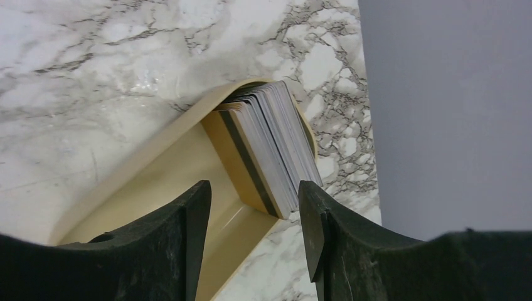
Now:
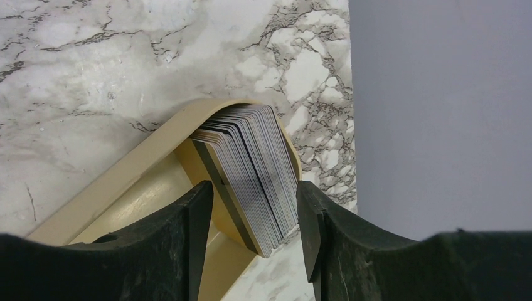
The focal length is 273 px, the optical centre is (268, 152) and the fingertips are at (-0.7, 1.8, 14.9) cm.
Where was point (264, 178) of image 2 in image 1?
[280, 143]
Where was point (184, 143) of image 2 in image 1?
[210, 115]
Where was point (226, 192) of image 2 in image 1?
[249, 159]
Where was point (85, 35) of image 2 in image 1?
[136, 32]
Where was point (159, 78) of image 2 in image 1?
[192, 67]
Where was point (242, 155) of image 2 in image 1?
[260, 121]
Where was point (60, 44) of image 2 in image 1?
[118, 39]
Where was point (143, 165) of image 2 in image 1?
[175, 137]
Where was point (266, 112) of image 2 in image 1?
[281, 86]
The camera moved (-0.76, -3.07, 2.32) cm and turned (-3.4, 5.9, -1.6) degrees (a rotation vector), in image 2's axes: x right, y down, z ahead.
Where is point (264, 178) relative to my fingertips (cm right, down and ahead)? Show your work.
Match in image 1: (280, 143)
Lens distortion: small
Corrected for the turn = (280, 143) rotated by (3.4, -5.9, 1.6) degrees = (252, 127)
Shift in y = 127 - 178 = -51 px
Pixels from centre = 127 - 152 = -25 px
Depth = (focal length * move down - pixels from centre * move ahead) / shift = (273 * (-3.07) - (-25) * 2.32) / (-51) = (-838.11 - (-58)) / (-51) = -780.11 / (-51) = 15.3 cm
Right of the camera = (x - centre x) * depth / focal length = (264 - 268) * 15.3 / 273 = -0.2 cm
Down from the camera = (y - centre y) * depth / focal length = (178 - 152) * 15.3 / 273 = 1.5 cm
From the fingertips = (right, down, depth) - fingertips = (-0.2, 1.5, 15.3) - (-0.7, 1.8, 14.9) = (0.5, -0.3, 0.4) cm
Is that point where the fingertips would close? maybe
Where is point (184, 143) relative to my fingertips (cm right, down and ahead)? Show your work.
Match in image 1: (210, 115)
Lens distortion: small
Corrected for the turn = (210, 115) rotated by (3.4, -5.9, 1.6) degrees = (180, 95)
Shift in y = 95 - 143 = -48 px
Pixels from centre = 95 - 152 = -57 px
Depth = (focal length * move down - pixels from centre * move ahead) / shift = (273 * (-3.07) - (-57) * 2.32) / (-48) = (-838.11 - (-132.24)) / (-48) = -705.87 / (-48) = 14.7 cm
Right of the camera = (x - centre x) * depth / focal length = (184 - 268) * 14.7 / 273 = -4.5 cm
Down from the camera = (y - centre y) * depth / focal length = (143 - 152) * 14.7 / 273 = -0.5 cm
From the fingertips = (right, down, depth) - fingertips = (-4.5, -0.5, 14.7) - (-0.7, 1.8, 14.9) = (-3.8, -2.3, -0.2) cm
Is that point where the fingertips would close? no
